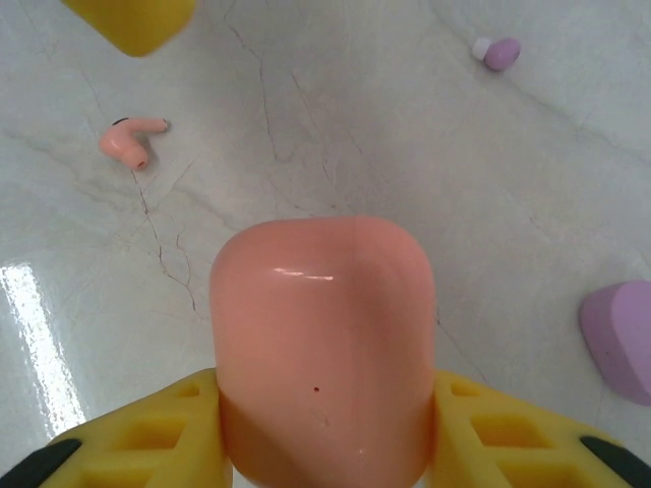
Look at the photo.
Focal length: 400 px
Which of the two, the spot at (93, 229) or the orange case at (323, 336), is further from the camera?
spot at (93, 229)
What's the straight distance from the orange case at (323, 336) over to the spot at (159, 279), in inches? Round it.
5
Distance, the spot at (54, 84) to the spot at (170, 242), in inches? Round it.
4
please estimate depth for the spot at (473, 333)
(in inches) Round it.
8
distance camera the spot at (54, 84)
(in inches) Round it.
8
